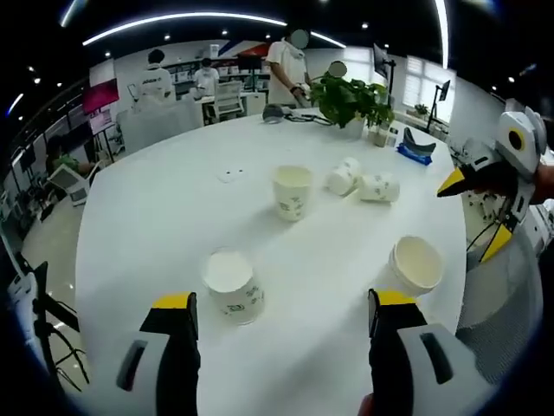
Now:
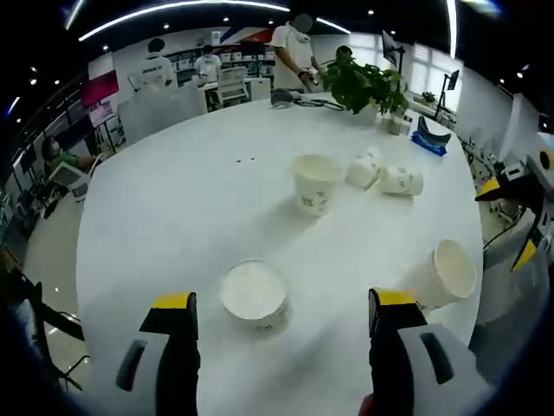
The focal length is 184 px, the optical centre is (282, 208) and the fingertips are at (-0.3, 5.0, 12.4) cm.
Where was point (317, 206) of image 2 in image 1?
[293, 211]
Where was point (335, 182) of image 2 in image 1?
[309, 188]
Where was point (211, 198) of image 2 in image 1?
[201, 205]
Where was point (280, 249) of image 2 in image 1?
[259, 249]
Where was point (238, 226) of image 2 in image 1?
[223, 229]
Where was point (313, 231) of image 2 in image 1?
[290, 235]
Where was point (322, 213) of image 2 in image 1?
[299, 218]
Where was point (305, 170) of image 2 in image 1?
[281, 177]
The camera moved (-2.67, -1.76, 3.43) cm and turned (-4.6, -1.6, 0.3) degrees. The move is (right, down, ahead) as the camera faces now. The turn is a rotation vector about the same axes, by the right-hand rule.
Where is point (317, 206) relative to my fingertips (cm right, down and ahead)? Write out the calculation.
Same point in image 1: (293, 211)
Lens distortion: small
With the camera's turn undone = (293, 211) rotated by (4.6, 1.6, -0.3) degrees = (298, 196)
Disparity in x = 298 - 317 = -19 px
Pixels from centre = 298 - 282 = 16 px
Depth = (focal length * move right - pixels from centre * move ahead) / disparity = (184 * (-2.67) - 16 * 3.43) / (-19) = (-491.28 - 54.88) / (-19) = -546.16 / (-19) = 28.7 cm
Right of the camera = (x - centre x) * depth / focal length = (317 - 282) * 28.7 / 184 = 5.5 cm
Down from the camera = (y - centre y) * depth / focal length = (206 - 208) * 28.7 / 184 = -0.3 cm
From the fingertips = (right, down, depth) - fingertips = (5.5, -0.3, 28.7) - (-0.3, 5.0, 12.4) = (5.8, -5.3, 16.3) cm
Would the fingertips close on that exact spot? no
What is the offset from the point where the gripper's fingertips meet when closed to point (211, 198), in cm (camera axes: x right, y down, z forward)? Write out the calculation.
Same point in image 1: (201, 205)
Lens distortion: small
With the camera's turn undone = (201, 205) rotated by (4.6, 1.6, -0.3) degrees = (207, 191)
Disparity in y = 191 - 198 = -7 px, too small to triangulate
Depth by eye ~ 33.6 cm
Right of the camera ~ -13.6 cm
Down from the camera ~ -1.9 cm
From the fingertips = (right, down, depth) - fingertips = (-13.6, -1.9, 33.6) - (-0.3, 5.0, 12.4) = (-13.3, -6.9, 21.2) cm
Would the fingertips close on that exact spot? no
